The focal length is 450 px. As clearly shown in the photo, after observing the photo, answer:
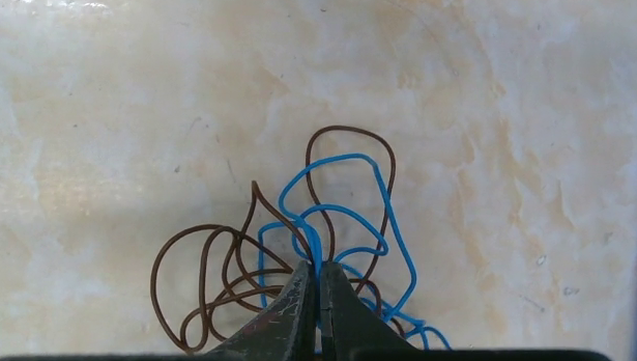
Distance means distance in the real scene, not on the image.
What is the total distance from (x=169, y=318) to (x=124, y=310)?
0.02 m

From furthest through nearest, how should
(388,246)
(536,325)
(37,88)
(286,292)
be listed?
(536,325), (388,246), (37,88), (286,292)

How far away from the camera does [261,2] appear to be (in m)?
0.19

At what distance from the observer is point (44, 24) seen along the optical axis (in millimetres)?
165

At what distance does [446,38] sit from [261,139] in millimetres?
101

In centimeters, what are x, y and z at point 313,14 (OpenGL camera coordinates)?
(-0.2, 7.0, -19.4)

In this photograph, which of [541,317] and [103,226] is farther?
[541,317]

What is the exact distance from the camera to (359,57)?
19.9 cm

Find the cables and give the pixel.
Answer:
(351, 196)

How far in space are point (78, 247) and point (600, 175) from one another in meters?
0.25

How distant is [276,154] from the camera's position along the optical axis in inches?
7.28

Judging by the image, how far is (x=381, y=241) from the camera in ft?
0.64

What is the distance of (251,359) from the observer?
0.07m

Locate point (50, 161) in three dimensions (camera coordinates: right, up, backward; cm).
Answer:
(-9.5, 0.7, -16.2)

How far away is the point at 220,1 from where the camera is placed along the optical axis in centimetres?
18.3

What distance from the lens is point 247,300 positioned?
0.581 ft

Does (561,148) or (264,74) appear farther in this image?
(561,148)

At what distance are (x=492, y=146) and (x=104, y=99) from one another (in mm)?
170
